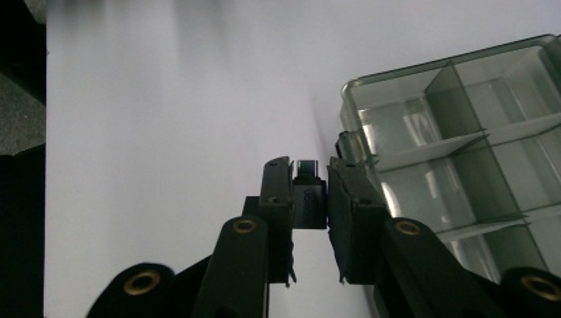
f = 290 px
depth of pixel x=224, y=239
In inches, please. about 2.5 in
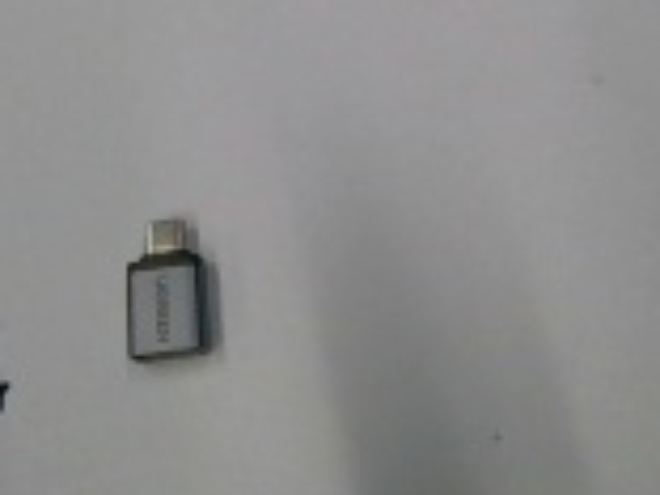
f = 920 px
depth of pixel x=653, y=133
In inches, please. about 7.0 in
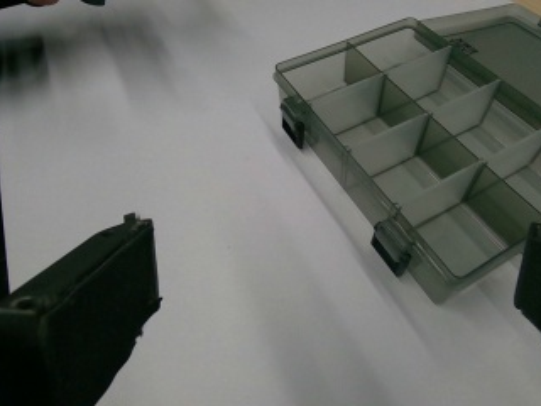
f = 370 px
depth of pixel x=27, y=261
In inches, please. about 9.9 in
